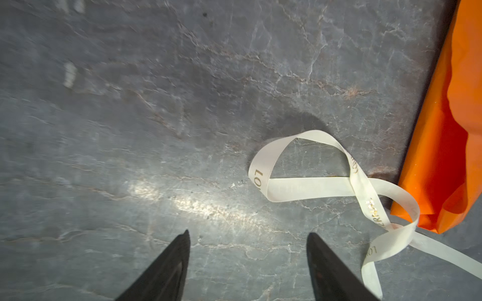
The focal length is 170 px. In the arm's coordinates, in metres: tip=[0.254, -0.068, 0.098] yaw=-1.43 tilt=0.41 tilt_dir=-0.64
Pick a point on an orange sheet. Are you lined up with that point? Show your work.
Orange sheet: pixel (440, 177)
Where the gripper would land: (217, 184)
Error right in the picture ≈ 0.304 m
Error up in the picture ≈ -0.013 m, ignoring height (the point only appears above the landing spot because of the viewpoint)
Picture right, in the arm's axes = (cos(yaw), sin(yaw)) = (cos(-1.43), sin(-1.43)) = (0.140, -0.990)
Picture up, in the arm's axes = (-sin(yaw), cos(yaw)) = (0.990, 0.140)
Move = error right × picture right + error up × picture up = 0.304 × (0.140, -0.990) + (-0.013) × (0.990, 0.140) = (0.030, -0.303) m
Target = tip + move = (0.254, -0.068) + (0.030, -0.303) = (0.284, -0.371) m
Length of the move = √(0.030² + (-0.303)²) = 0.304 m
Lined up (within 0.02 m)? 0.304 ≥ 0.02, so no
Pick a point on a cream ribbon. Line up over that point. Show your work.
Cream ribbon: pixel (287, 189)
Where the gripper would land: (217, 184)
Error right in the picture ≈ 0.083 m
Error up in the picture ≈ -0.015 m
Picture right, in the arm's axes = (cos(yaw), sin(yaw)) = (cos(-1.43), sin(-1.43)) = (0.140, -0.990)
Picture up, in the arm's axes = (-sin(yaw), cos(yaw)) = (0.990, 0.140)
Move = error right × picture right + error up × picture up = 0.083 × (0.140, -0.990) + (-0.015) × (0.990, 0.140) = (-0.003, -0.084) m
Target = tip + move = (0.254, -0.068) + (-0.003, -0.084) = (0.251, -0.152) m
Length of the move = √((-0.003)² + (-0.084)²) = 0.084 m
Lined up before the move (within 0.02 m)? 0.084 ≥ 0.02, so no
